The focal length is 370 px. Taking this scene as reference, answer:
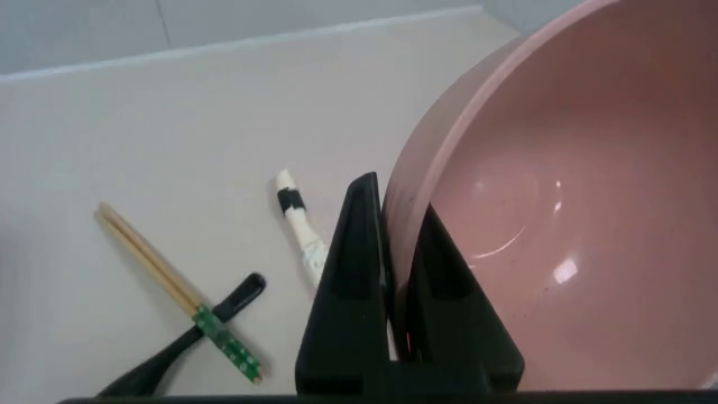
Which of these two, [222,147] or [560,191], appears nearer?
[560,191]

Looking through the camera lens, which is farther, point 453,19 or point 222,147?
point 453,19

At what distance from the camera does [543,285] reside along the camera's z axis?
0.152 metres

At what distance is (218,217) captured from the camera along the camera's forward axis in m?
0.359

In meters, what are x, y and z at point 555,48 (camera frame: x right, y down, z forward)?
(0.059, -0.046, 0.105)

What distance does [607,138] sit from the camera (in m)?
0.139

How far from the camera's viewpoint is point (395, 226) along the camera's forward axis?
0.090m

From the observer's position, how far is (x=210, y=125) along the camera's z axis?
0.445 m

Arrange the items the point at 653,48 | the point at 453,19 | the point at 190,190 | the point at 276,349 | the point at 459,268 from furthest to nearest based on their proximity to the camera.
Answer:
the point at 453,19
the point at 190,190
the point at 276,349
the point at 653,48
the point at 459,268

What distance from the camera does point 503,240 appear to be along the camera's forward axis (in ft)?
0.494

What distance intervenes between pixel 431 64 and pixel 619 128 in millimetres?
547

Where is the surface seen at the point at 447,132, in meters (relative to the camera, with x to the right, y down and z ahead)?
(0.020, -0.016, 0.078)

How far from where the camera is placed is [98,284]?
29.8cm

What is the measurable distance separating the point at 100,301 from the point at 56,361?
0.157ft

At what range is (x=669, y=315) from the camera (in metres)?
0.139

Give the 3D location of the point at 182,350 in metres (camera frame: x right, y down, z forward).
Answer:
(-0.122, 0.101, 0.258)

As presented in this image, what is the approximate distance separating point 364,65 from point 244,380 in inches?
19.91

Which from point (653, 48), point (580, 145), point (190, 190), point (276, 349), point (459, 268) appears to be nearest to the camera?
point (459, 268)

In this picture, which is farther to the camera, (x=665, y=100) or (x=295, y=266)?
(x=295, y=266)

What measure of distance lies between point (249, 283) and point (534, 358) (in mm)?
234

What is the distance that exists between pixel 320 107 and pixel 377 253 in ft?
1.471

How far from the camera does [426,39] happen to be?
2.244 feet

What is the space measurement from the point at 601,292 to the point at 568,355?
0.099 feet
